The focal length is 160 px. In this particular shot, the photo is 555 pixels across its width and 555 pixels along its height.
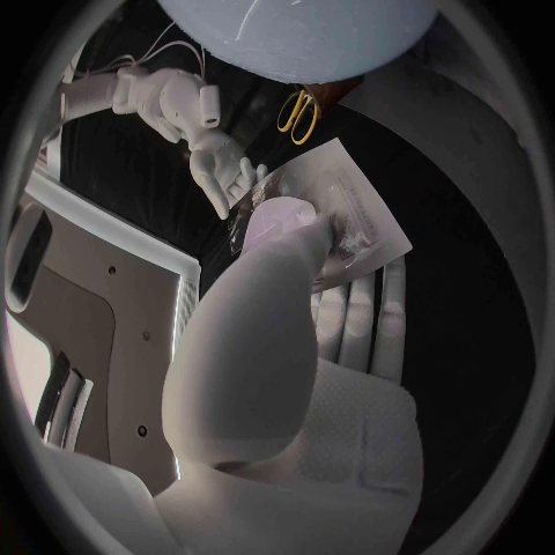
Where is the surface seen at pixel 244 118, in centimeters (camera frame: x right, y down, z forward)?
(-24.5, -89.8, 86.3)

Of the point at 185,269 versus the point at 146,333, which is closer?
the point at 146,333

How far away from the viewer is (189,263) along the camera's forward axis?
147.2 cm

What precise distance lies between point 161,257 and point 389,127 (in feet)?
5.592

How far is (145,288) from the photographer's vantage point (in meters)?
1.046

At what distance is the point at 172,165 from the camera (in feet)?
2.963

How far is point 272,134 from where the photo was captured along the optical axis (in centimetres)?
98.2

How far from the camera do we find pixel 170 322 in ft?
3.737

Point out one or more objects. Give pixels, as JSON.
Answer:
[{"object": "packet", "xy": [346, 219]}]

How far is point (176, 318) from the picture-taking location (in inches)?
46.68

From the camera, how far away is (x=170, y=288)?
1.236 meters

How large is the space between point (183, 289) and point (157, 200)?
69.7 cm

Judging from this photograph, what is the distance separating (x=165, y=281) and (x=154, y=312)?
0.269m

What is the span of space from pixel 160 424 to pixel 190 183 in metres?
1.522

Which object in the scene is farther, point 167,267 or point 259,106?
point 167,267

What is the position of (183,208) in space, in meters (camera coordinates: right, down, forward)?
(-0.841, -0.486, 1.163)

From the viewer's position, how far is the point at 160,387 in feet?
2.875
